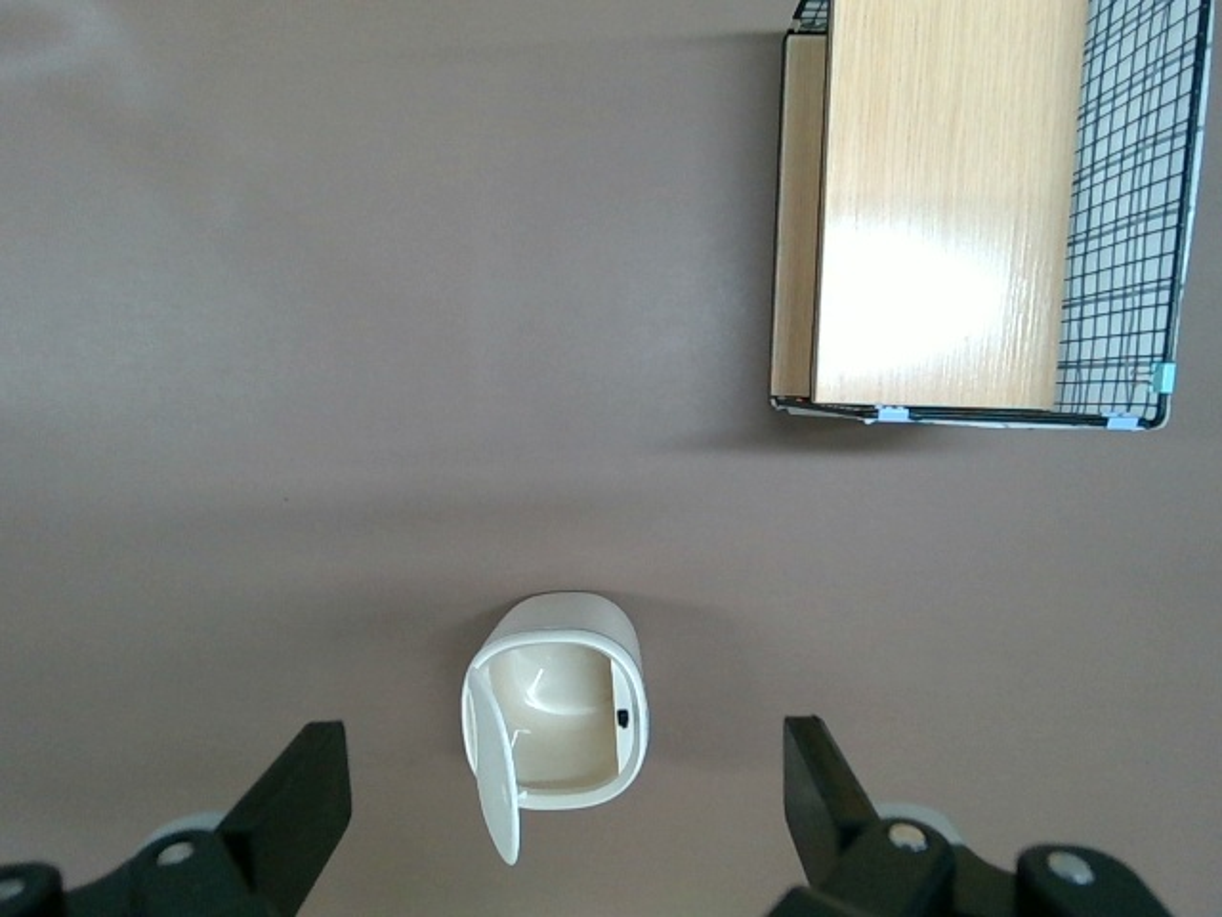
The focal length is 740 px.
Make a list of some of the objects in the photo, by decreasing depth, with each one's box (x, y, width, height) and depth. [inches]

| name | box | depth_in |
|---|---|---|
| white lidded container | [462, 592, 187, 272] | 25.7 |
| light wooden board | [771, 34, 56, 363] | 23.1 |
| light wooden board | [813, 0, 273, 409] | 18.5 |
| black wire basket | [775, 0, 437, 430] | 16.5 |

